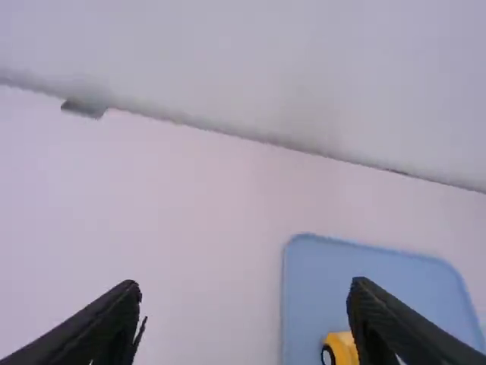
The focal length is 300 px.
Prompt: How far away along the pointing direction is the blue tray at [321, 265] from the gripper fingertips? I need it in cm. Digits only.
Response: 24.8

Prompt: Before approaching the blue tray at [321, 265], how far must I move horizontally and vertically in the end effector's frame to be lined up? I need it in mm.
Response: right 104 and down 202

